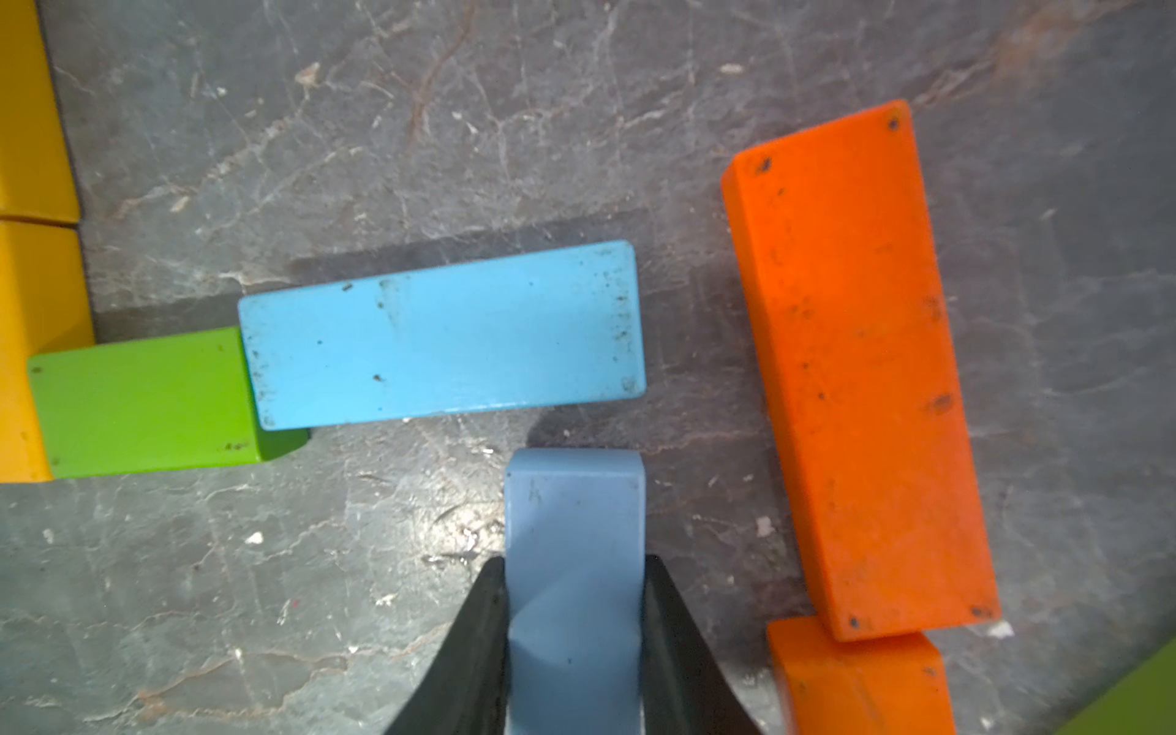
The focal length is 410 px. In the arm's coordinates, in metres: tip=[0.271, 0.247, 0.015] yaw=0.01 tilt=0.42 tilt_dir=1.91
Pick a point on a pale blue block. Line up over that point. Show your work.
Pale blue block: at (574, 503)
Where the gripper would land: (580, 590)
Offset right in the picture ≈ -0.001 m
Offset up in the picture ≈ 0.023 m
Picture right, in the arm's axes = (cos(yaw), sin(yaw)) = (cos(0.01), sin(0.01)) = (1.000, 0.010)
Picture up, in the arm's axes = (-sin(yaw), cos(yaw)) = (-0.010, 1.000)
Move = offset right × picture right + offset up × picture up = -0.001 × (1.000, 0.010) + 0.023 × (-0.010, 1.000) = (-0.001, 0.023) m
Target = tip + move = (0.271, 0.247) + (-0.001, 0.023) = (0.270, 0.270) m
Length of the move = √((-0.001)² + 0.023²) = 0.023 m
Already lined up (within 0.02 m)? 0.023 ≥ 0.02, so no
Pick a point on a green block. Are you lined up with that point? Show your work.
Green block: at (146, 402)
Where the gripper would land: (580, 590)
Offset right in the picture ≈ -0.103 m
Offset up in the picture ≈ 0.040 m
Picture right, in the arm's axes = (cos(yaw), sin(yaw)) = (cos(0.01), sin(0.01)) = (1.000, 0.010)
Picture up, in the arm's axes = (-sin(yaw), cos(yaw)) = (-0.010, 1.000)
Move = offset right × picture right + offset up × picture up = -0.103 × (1.000, 0.010) + 0.040 × (-0.010, 1.000) = (-0.103, 0.039) m
Target = tip + move = (0.271, 0.247) + (-0.103, 0.039) = (0.168, 0.286) m
Length of the move = √((-0.103)² + 0.039²) = 0.110 m
Lined up (within 0.02 m)? 0.110 ≥ 0.02, so no
